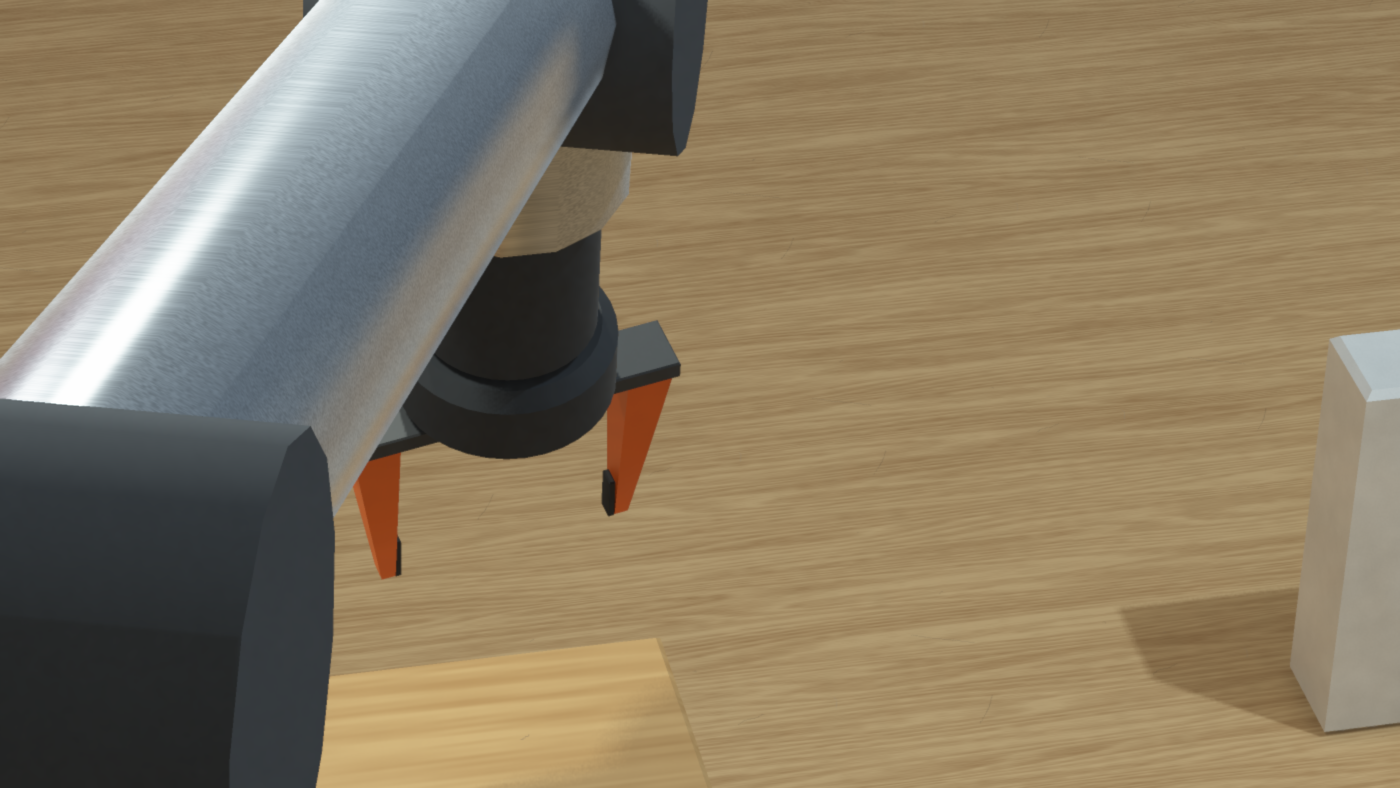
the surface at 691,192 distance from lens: 2.9 metres.
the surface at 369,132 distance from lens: 0.9 metres.
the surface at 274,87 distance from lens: 0.9 metres.
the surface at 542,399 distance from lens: 1.2 metres.
